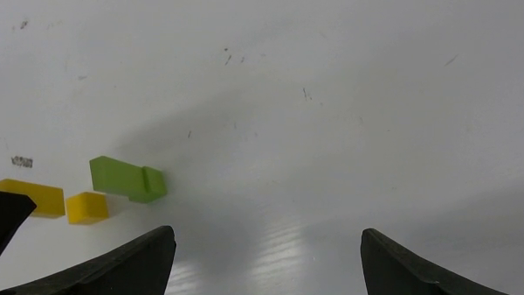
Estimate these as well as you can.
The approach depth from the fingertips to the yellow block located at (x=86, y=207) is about 111 mm.
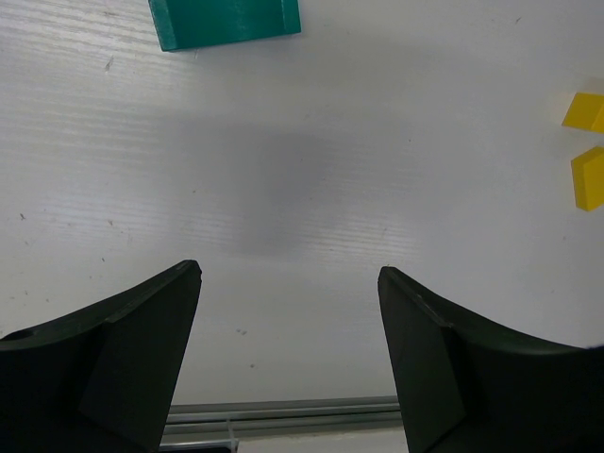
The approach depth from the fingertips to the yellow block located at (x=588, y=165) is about 151 mm.
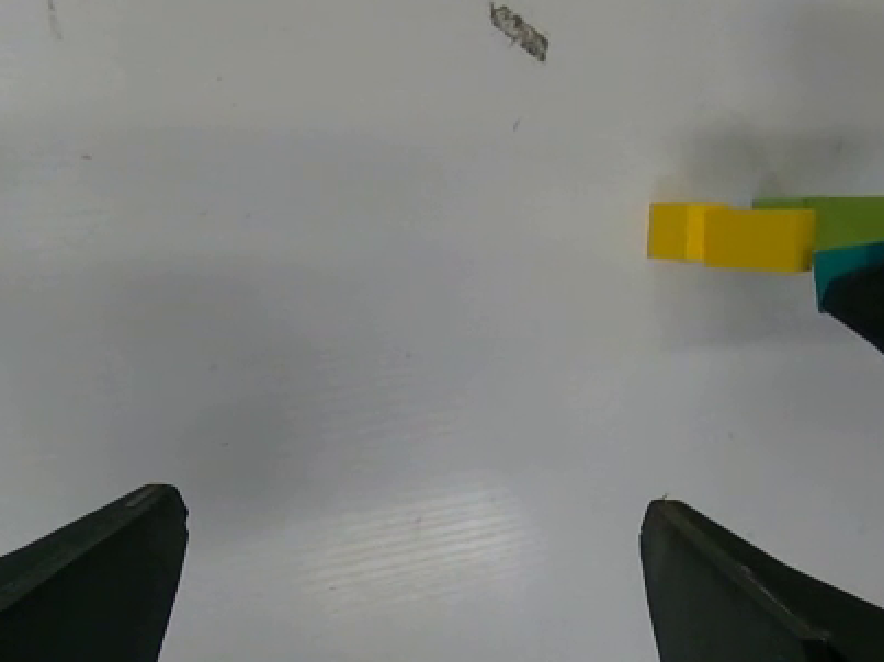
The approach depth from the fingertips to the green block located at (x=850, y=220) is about 237 mm.
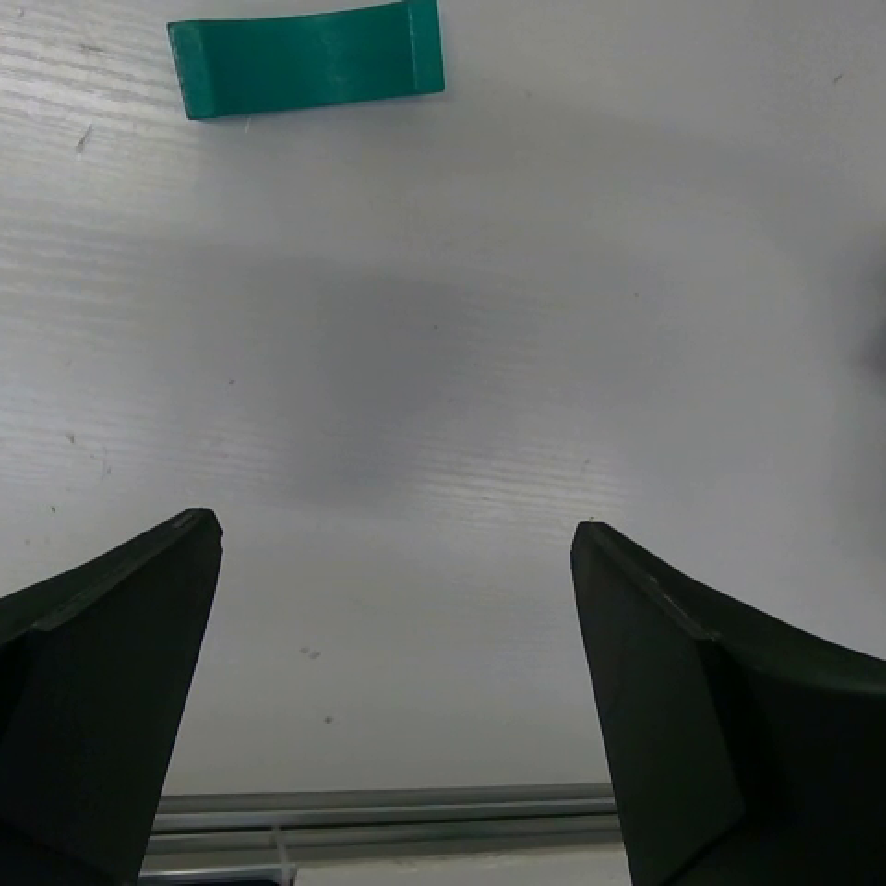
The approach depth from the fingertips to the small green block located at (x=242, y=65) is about 129 mm.
